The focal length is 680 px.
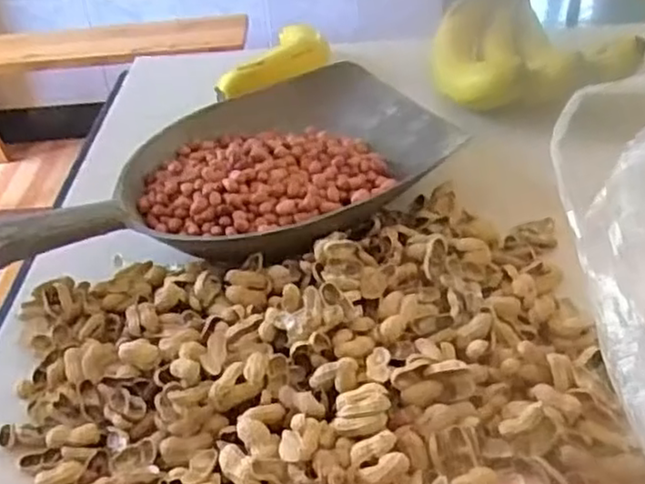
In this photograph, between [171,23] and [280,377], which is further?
[171,23]

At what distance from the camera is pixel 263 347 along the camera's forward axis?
0.378 m

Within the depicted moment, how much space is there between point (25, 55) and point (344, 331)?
1.463 metres

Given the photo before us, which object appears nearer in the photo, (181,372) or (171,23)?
(181,372)

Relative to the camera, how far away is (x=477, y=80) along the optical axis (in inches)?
22.76

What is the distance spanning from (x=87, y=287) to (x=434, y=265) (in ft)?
0.740

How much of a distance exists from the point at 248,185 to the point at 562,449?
26.5 cm

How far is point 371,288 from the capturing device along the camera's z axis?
0.406 meters

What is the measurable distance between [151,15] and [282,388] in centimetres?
145.0

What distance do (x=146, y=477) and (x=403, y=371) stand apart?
0.138m

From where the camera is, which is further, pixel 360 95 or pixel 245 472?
pixel 360 95

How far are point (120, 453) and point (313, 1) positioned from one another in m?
1.462

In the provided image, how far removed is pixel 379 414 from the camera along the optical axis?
0.325 m

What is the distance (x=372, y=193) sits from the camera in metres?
0.476

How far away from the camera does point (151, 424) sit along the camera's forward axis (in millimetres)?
364

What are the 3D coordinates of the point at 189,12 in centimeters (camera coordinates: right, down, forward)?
(-31.7, -54.9, 162.2)

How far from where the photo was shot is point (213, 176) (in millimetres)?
483

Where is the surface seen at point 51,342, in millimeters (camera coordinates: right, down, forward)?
(-167, 62, 418)

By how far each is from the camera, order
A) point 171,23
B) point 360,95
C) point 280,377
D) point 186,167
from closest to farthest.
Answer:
point 280,377, point 186,167, point 360,95, point 171,23

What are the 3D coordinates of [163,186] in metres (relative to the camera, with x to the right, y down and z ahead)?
(-0.115, -0.040, 0.489)

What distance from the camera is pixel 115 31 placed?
161.3cm

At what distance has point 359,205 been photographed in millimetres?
468

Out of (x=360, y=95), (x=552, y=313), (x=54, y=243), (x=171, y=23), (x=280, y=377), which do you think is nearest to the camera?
(x=280, y=377)
